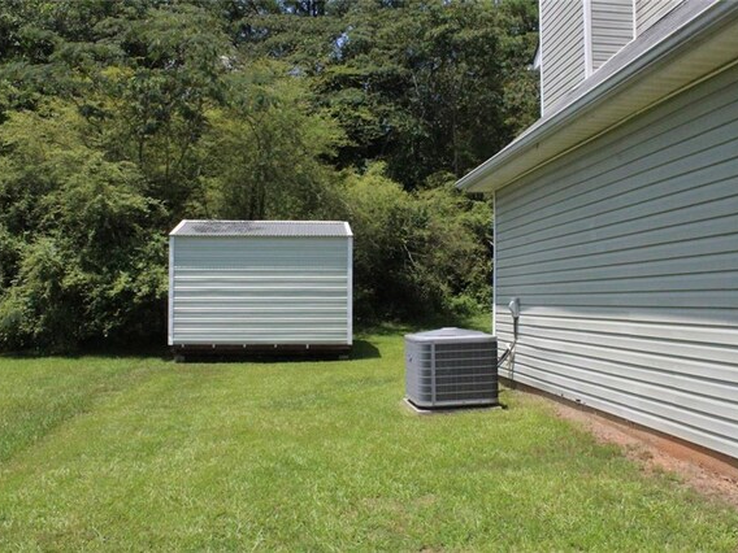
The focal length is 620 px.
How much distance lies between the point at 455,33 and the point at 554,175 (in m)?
18.6

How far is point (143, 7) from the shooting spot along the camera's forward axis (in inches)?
672

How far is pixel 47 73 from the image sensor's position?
45.6ft

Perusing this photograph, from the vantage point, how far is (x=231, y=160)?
50.9 feet

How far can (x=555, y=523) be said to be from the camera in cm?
315

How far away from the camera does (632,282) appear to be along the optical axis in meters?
4.91

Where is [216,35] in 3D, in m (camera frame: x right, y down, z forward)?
(-3.81, -6.02, 15.46)

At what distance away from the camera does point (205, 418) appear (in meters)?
5.99

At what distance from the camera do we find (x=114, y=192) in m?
12.1

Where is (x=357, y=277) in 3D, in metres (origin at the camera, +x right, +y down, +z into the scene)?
(-0.31, 0.02, 17.56)

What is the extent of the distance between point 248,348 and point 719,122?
888cm

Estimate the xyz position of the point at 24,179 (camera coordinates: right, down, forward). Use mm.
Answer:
(-7023, -1970, 12533)

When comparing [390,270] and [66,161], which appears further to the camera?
[390,270]

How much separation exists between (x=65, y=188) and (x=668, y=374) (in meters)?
11.4

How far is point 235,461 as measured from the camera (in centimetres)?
440

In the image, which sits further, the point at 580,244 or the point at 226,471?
the point at 580,244

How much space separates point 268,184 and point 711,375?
42.4 feet

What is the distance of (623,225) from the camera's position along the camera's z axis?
5079 millimetres

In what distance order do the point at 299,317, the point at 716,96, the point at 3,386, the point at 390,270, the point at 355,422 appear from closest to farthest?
the point at 716,96 → the point at 355,422 → the point at 3,386 → the point at 299,317 → the point at 390,270

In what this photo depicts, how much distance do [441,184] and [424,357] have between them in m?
17.2

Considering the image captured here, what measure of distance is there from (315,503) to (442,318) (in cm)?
1505

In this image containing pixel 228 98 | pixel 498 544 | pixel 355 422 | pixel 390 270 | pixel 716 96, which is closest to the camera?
pixel 498 544

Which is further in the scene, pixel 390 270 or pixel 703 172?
pixel 390 270
